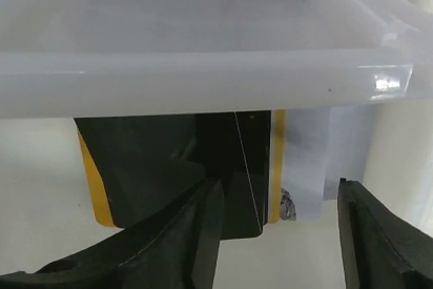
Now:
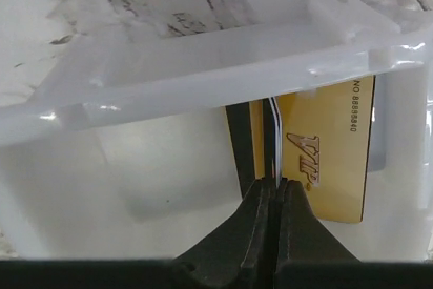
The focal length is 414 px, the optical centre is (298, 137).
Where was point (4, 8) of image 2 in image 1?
out of view
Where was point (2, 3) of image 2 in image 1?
out of view
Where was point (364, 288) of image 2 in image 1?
on the gripper
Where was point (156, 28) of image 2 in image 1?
out of view
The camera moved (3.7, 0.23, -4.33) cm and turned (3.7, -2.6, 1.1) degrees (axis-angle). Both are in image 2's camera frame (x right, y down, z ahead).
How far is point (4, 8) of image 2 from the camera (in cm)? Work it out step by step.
In image 1: out of view, so can't triangulate
Depth by eye ≈ 16.6 cm
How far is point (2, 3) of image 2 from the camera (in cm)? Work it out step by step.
In image 1: out of view, so can't triangulate
Depth by eye ≈ 16.5 cm
